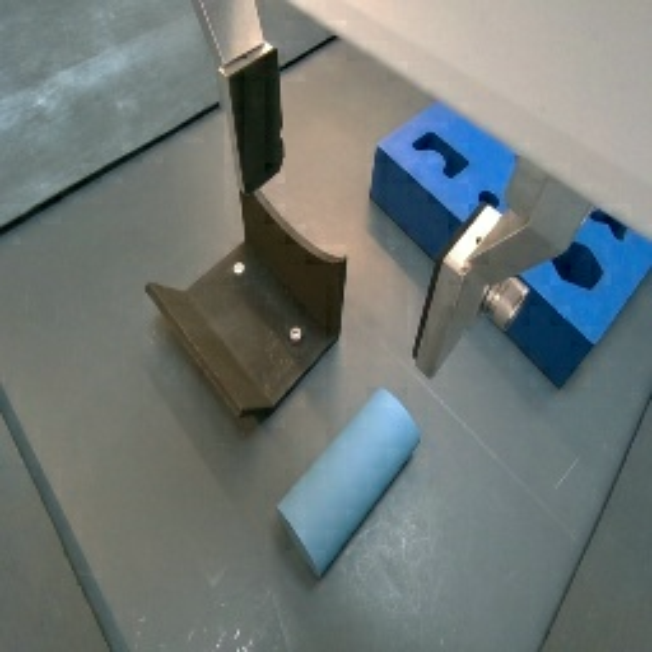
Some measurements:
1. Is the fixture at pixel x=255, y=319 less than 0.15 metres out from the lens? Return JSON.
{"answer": false}
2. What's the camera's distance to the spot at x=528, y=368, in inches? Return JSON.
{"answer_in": 13.2}
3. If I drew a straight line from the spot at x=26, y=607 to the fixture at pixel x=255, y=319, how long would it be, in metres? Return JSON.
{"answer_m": 0.203}
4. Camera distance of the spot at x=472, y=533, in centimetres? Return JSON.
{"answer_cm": 27.3}
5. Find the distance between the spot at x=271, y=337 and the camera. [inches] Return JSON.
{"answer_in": 13.1}
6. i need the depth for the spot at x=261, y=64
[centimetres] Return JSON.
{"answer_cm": 14.8}
